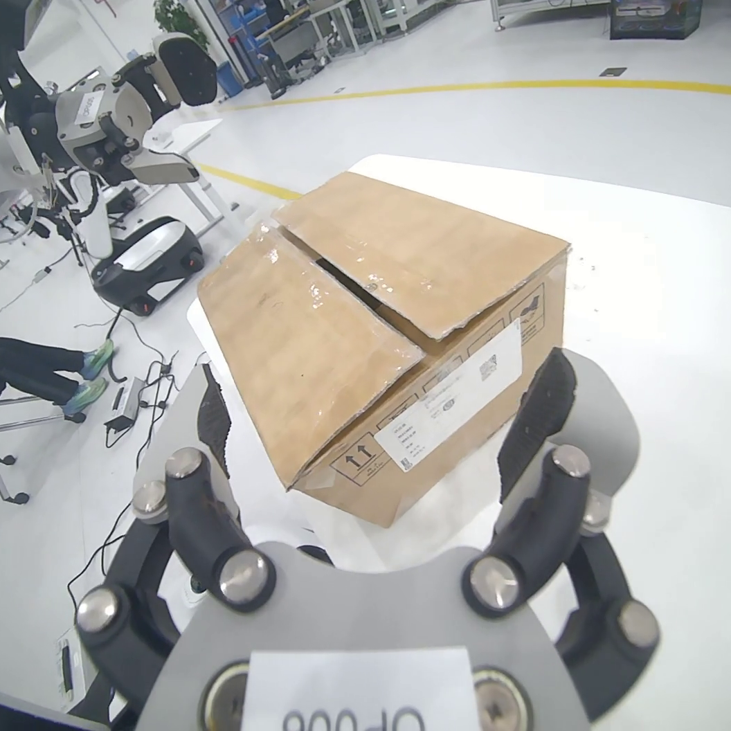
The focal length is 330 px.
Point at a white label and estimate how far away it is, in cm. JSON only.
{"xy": [491, 369], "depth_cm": 25.1}
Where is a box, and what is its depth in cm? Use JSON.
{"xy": [387, 326], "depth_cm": 22.6}
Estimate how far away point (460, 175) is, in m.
0.596
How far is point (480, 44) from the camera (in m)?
2.585
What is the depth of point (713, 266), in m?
0.325
